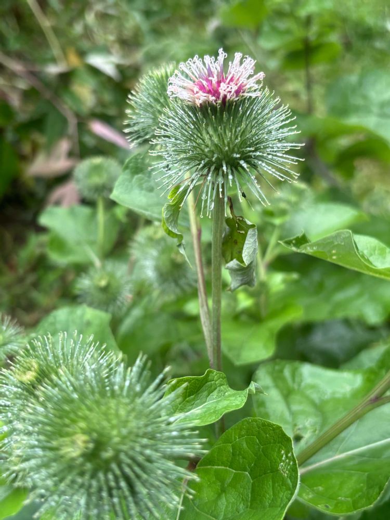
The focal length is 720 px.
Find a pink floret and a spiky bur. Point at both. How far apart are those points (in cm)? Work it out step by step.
Pink floret: at (215, 80), depth: about 17.3 cm
Spiky bur: at (223, 132), depth: about 17.3 cm
Offset across the image: about 1.3 cm
Depth offset = 17.3 - 17.3 = 0.0 cm
Distance = sqrt(offset across the image^2 + depth offset^2) = sqrt(1.3^2 + 0.0^2) = 1.3 cm
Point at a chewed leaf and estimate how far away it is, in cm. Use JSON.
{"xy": [207, 397], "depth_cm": 18.1}
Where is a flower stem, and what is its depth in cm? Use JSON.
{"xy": [217, 279], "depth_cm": 18.6}
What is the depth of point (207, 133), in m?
0.17
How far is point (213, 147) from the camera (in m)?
0.17
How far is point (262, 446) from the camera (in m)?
0.18
